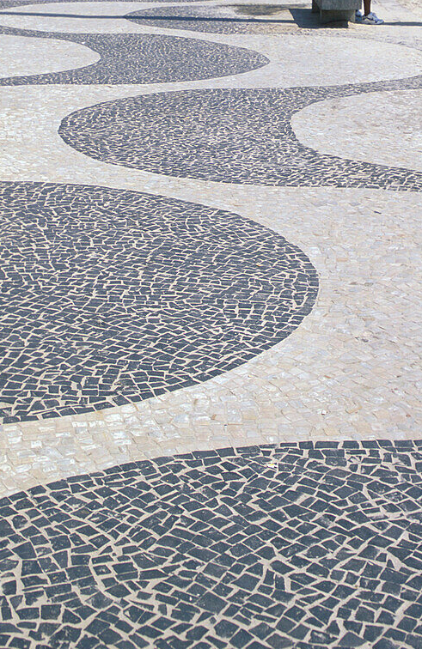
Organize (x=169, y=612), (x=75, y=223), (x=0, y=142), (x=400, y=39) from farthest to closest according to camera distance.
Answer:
(x=400, y=39) → (x=0, y=142) → (x=75, y=223) → (x=169, y=612)

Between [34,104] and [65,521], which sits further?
[34,104]

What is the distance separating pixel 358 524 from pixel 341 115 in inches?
186

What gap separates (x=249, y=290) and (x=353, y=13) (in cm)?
758

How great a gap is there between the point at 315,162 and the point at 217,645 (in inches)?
156

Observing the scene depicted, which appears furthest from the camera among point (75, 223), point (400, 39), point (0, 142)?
point (400, 39)

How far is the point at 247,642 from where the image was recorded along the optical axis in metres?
2.15

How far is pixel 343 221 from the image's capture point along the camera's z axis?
467cm

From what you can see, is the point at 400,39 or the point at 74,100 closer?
the point at 74,100

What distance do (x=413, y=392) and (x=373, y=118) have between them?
12.9ft

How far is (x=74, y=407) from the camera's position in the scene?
9.95 ft

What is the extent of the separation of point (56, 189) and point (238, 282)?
162cm

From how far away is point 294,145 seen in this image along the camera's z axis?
5958 mm

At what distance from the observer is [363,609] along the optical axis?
2.25 metres

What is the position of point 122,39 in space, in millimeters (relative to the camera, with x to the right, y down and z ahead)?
(-971, -3125, 9559)

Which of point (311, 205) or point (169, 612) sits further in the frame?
point (311, 205)

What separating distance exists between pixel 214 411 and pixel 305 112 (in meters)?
4.25

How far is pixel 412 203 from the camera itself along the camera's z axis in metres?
4.92

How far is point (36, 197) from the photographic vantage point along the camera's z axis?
496cm

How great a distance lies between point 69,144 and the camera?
5935 millimetres

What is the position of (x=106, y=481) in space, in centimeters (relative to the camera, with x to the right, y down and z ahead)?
(-32, 47, 268)

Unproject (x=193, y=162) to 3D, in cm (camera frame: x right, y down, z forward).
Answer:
(-11, -102, 555)

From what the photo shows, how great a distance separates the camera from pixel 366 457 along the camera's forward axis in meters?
2.80
